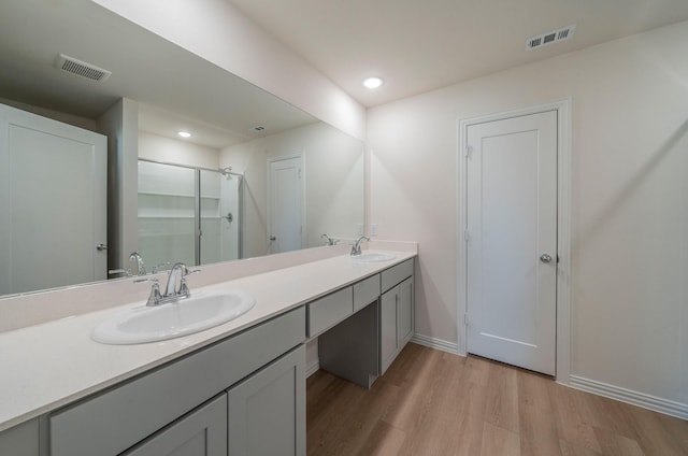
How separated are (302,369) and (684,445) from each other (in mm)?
2080

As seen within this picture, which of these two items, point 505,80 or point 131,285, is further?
point 505,80

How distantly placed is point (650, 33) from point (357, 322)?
8.80 feet

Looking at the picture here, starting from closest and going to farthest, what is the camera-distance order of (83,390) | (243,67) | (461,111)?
(83,390)
(243,67)
(461,111)

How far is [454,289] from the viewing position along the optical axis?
235 cm

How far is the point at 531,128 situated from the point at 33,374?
110 inches

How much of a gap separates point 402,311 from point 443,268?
0.55 meters

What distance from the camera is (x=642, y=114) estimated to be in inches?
66.3

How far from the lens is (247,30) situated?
155cm

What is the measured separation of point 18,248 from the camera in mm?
918

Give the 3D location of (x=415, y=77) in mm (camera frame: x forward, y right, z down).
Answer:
(2215, 605, -1270)

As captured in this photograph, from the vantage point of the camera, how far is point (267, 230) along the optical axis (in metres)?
1.81

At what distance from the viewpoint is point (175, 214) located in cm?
135

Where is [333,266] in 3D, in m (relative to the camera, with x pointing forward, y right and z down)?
(1.97, -0.08, 0.29)

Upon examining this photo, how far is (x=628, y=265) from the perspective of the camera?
173cm

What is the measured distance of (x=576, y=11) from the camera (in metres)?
1.51

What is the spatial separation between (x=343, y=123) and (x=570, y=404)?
2685 mm

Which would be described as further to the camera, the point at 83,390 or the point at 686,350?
the point at 686,350

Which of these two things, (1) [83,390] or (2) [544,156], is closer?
(1) [83,390]

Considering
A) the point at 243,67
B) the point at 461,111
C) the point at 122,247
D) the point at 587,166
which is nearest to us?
the point at 122,247

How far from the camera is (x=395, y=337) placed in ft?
6.91

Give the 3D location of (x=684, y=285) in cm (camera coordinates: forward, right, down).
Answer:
(160, 208, 35)

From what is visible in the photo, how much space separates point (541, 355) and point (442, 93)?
90.9 inches
